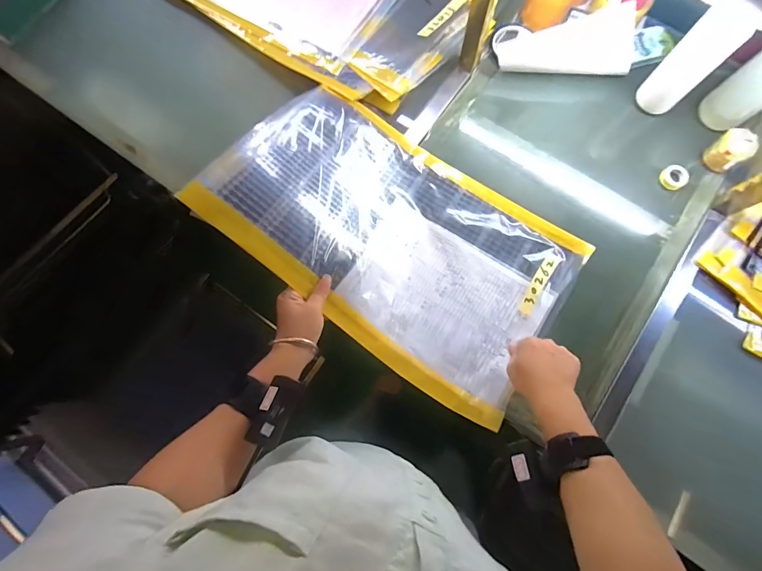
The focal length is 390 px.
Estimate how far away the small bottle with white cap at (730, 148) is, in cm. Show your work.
Edges: (704, 166), (755, 134)
Physical size ≈ 10.1 cm
Size in pixels = √((755 − 704)² + (166 − 134)²) = 60 px
Depth = focal length × physical size / size in pixels = 390 × 10.1 / 60 = 65.7 cm
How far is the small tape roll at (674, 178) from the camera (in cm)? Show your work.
Edges: (657, 178), (689, 178)
Physical size ≈ 5.4 cm
Size in pixels = 689 − 657 = 32 px
Depth = focal length × physical size / size in pixels = 390 × 5.4 / 32 = 65.8 cm
